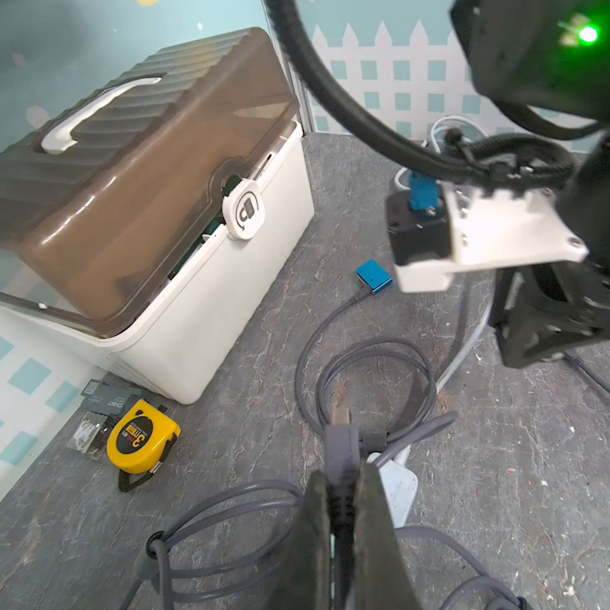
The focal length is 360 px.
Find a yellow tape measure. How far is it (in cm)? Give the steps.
Pixel: (145, 432)
Edge pixels: (112, 431), (160, 464)
Size in pixels = sqrt((160 - 112)**2 + (464 - 431)**2) = 58 px
True size ~ 5.7 cm
Depth = focal length * true size / size in pixels = 360 * 5.7 / 58 = 35.4 cm
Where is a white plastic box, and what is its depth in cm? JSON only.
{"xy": [170, 350], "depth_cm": 32.1}
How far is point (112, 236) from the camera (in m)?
0.259
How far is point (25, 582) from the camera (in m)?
0.304
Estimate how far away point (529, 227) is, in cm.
17.3
